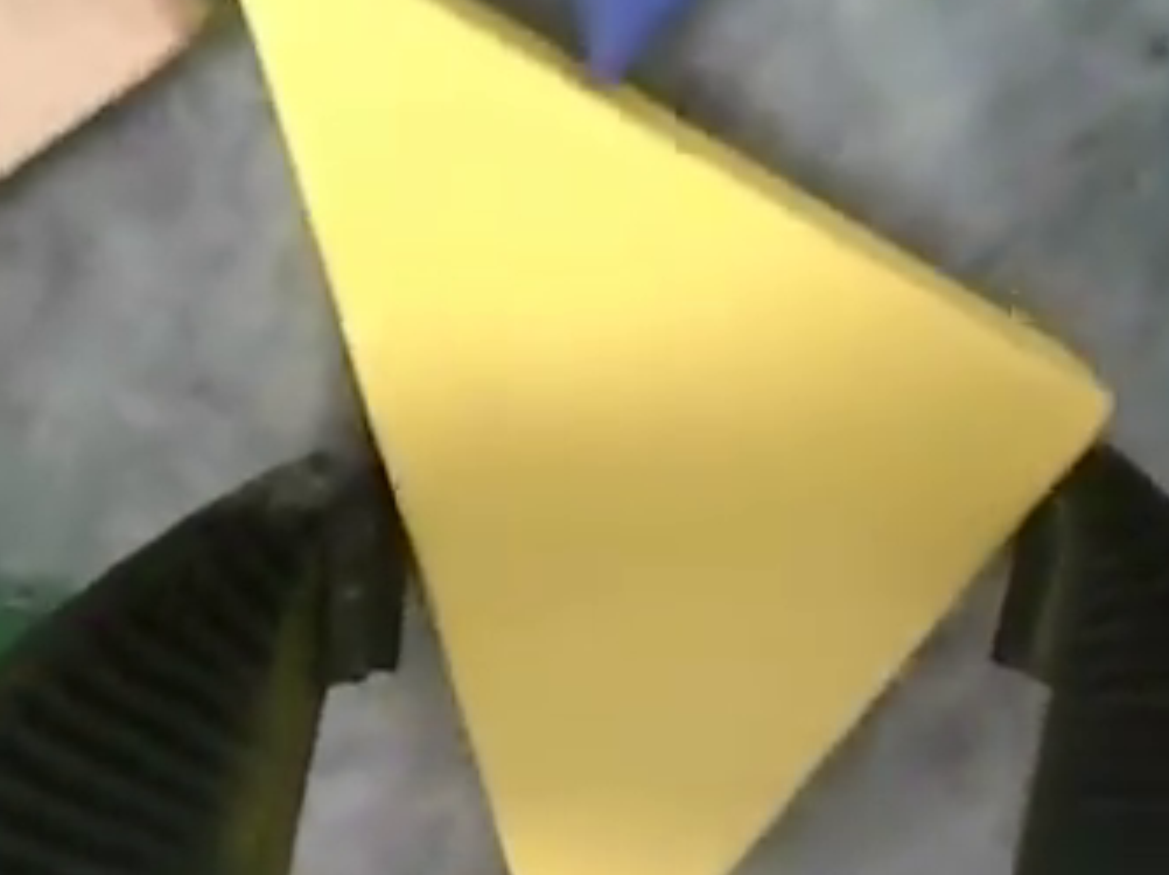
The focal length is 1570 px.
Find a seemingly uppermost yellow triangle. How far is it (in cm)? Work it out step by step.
Position in the image: (712, 446)
Opposite edges: (387, 463), (955, 287)
Apparent size = √((955 - 387)² + (463 - 287)²) = 595 px
Physical size ≈ 4.0 cm
Distance = focal length · physical size / apparent size = 1570 · 4.0 / 595 = 10.6 cm
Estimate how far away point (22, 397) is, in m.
0.112
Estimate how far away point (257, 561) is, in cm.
10.5
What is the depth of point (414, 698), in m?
0.123
